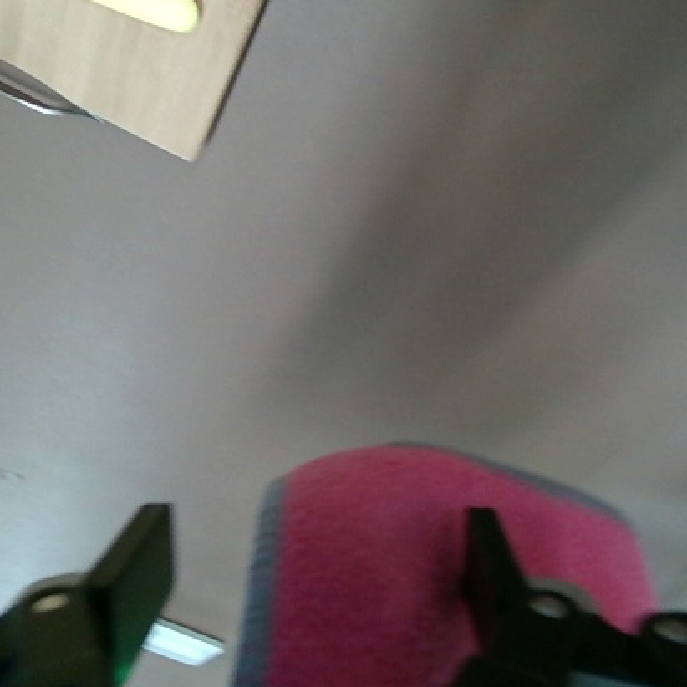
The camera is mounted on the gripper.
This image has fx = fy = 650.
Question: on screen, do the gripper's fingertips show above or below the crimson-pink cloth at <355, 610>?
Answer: The gripper's fingertips appear above the crimson-pink cloth at <355, 610> in the image.

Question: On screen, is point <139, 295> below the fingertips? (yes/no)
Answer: No.

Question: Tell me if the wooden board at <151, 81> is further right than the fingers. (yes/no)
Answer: No

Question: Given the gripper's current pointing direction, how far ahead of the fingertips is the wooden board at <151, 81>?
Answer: About 22.9 centimeters along the axis.

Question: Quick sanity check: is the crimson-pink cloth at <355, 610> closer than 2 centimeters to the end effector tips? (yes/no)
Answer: No

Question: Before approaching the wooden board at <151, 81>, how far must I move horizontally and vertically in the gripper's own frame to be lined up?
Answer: Shift 11.1 centimeters left and 15.9 centimeters up.

